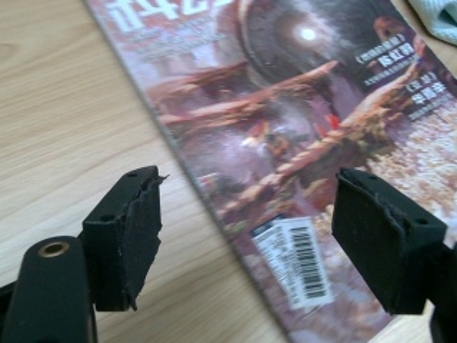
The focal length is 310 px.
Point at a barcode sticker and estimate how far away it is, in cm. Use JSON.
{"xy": [284, 239], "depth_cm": 15.3}
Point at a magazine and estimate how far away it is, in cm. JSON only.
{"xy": [296, 89], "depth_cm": 19.7}
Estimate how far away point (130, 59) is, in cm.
19.1
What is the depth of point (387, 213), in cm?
7.2
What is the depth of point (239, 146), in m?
0.173
